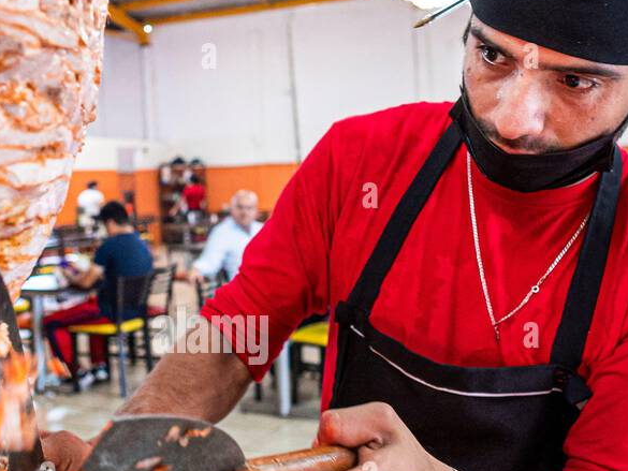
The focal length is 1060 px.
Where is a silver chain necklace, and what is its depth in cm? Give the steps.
Pixel: (482, 268)
Edge pixels: (469, 149), (526, 303)
Size in pixels = √((526 − 469)² + (303 − 149)²) = 164 px
Physical size ≈ 16.6 cm
Depth = focal length × physical size ÷ size in pixels = 1060 × 16.6 ÷ 164 = 107.3 cm
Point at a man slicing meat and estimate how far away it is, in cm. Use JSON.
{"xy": [488, 402], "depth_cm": 105.0}
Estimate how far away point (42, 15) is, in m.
0.529
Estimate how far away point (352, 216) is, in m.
1.160
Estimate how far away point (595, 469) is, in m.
0.961
